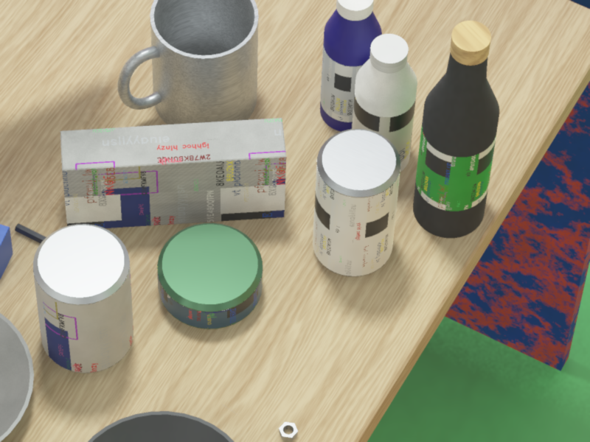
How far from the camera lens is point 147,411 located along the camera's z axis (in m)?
1.96

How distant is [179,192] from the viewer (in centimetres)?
202.6

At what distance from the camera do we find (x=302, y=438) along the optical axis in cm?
195.3

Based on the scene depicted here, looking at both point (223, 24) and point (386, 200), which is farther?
point (223, 24)

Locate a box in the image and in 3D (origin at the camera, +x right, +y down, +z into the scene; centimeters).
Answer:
(174, 173), at (-9.7, -3.8, 200.3)

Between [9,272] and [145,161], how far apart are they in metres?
0.15

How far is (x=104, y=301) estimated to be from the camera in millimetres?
1899

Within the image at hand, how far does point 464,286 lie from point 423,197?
2.211 feet

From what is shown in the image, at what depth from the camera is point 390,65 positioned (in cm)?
198.4

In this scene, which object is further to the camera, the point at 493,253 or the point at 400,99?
the point at 493,253

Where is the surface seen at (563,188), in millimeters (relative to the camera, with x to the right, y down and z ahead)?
(266, -32, 2468)

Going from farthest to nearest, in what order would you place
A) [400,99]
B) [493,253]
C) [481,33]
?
[493,253], [400,99], [481,33]

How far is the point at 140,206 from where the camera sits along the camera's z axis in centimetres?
203.7

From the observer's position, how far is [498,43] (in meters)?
2.18

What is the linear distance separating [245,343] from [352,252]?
4.45 inches

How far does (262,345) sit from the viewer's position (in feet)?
6.56

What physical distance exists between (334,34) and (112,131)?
0.20 meters

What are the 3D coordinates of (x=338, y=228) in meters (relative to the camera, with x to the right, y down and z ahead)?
(0.034, 0.006, 1.982)
